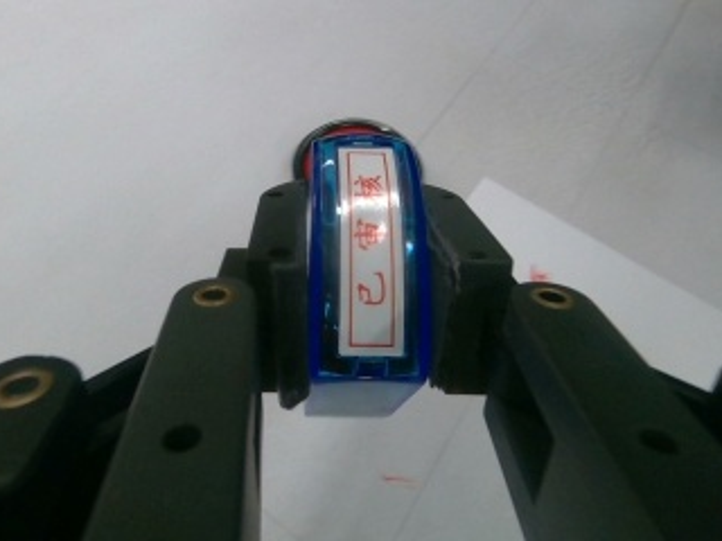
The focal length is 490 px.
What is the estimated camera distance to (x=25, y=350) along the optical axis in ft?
0.664

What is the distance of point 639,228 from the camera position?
273 mm

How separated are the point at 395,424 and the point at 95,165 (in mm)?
206

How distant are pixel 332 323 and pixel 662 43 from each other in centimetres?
37.4

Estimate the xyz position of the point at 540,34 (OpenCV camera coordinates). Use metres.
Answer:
(0.123, -0.162, 0.345)

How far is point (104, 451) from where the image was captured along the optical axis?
2.49 inches

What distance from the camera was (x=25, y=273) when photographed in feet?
0.722

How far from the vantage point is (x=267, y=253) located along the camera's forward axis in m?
0.087

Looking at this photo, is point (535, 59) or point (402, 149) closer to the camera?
point (402, 149)

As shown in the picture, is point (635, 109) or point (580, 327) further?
point (635, 109)

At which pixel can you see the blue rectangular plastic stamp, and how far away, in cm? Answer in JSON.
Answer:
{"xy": [364, 271], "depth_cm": 9.7}

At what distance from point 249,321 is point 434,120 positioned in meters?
0.250

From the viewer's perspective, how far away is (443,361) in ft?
0.305

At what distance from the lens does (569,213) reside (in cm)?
27.2

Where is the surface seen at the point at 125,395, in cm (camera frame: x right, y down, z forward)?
(-3.6, 1.9, 7.2)

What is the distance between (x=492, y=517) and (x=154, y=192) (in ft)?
0.717

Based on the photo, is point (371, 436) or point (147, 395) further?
point (371, 436)

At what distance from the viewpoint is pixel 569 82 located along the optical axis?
0.324 meters
